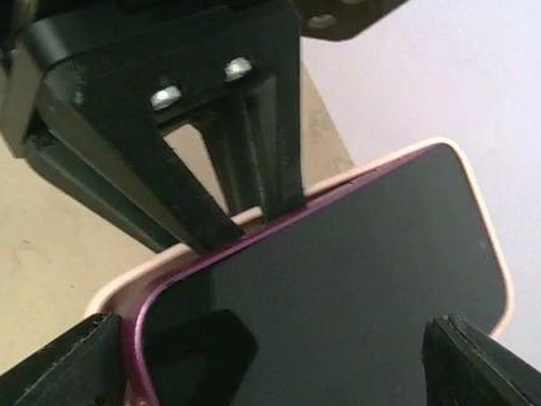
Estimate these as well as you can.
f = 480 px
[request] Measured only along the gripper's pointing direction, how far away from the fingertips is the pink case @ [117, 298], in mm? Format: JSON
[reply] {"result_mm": 8}
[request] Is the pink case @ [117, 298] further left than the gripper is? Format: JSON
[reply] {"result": true}
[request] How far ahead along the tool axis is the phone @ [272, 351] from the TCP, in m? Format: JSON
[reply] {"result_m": 0.007}
